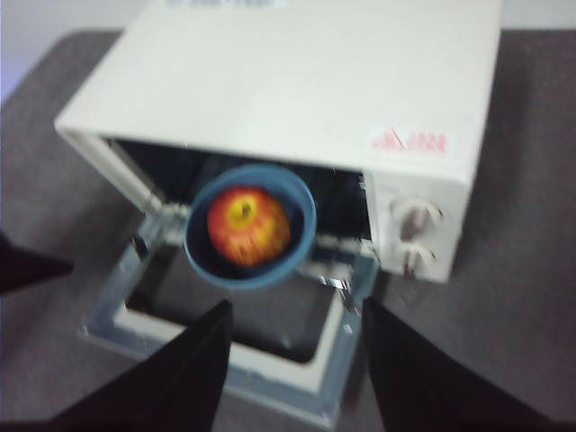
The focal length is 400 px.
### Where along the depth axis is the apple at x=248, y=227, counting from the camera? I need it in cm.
35 centimeters.

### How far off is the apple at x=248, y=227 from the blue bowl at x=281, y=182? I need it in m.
0.05 meters.

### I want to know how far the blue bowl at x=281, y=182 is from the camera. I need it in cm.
37 centimeters.

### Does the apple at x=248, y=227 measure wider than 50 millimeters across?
Yes.

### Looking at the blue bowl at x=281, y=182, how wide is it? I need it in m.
0.12 meters.

